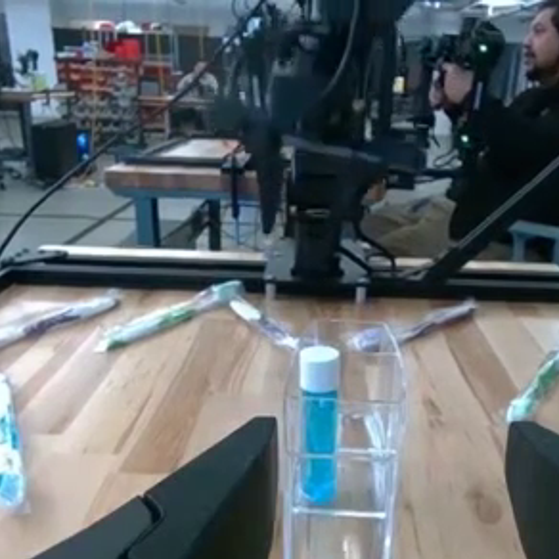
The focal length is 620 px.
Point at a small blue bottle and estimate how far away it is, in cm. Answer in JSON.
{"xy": [318, 357], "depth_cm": 35.7}
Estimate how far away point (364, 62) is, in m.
0.477
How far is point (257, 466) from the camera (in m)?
0.087
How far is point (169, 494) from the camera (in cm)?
7.6
